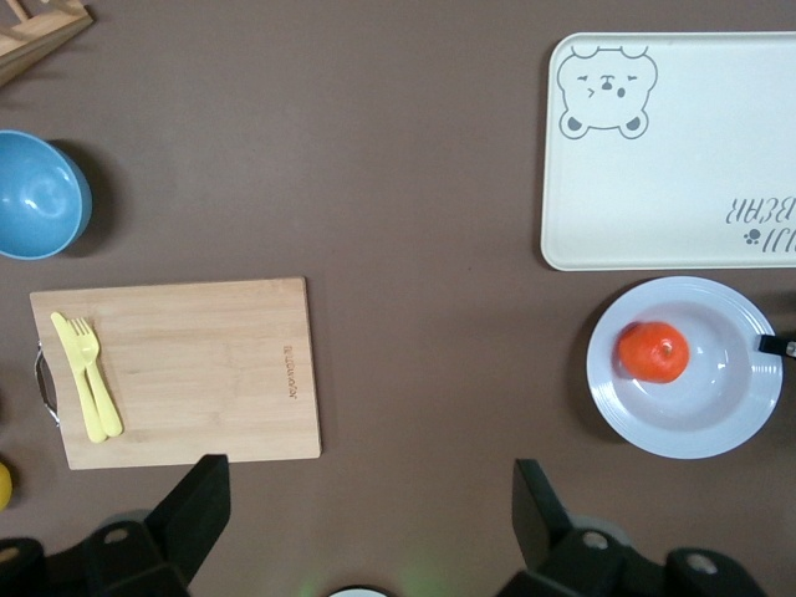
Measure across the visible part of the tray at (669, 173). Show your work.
Physical span ≈ 26.7 cm
Opposite edges: (668, 34), (668, 268)
Span in the image = 268 − 34 = 234 px
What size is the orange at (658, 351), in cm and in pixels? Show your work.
Physical span ≈ 8.1 cm
Opposite edges: (617, 351), (688, 351)
Span in the image = 688 − 617 = 71 px
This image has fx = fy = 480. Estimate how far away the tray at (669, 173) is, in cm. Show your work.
Distance from the camera = focal length × physical span / span in the image = 480 × 26.7 / 234 = 54.8 cm
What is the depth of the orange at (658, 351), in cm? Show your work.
Distance from the camera = focal length × physical span / span in the image = 480 × 8.1 / 71 = 54.8 cm
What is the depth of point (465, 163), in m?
0.562
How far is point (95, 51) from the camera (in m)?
0.524
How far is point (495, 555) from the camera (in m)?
0.683
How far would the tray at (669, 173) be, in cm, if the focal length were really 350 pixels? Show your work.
Distance from the camera = focal length × physical span / span in the image = 350 × 26.7 / 234 = 39.9 cm
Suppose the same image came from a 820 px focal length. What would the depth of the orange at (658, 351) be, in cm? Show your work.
Distance from the camera = focal length × physical span / span in the image = 820 × 8.1 / 71 = 93.5 cm
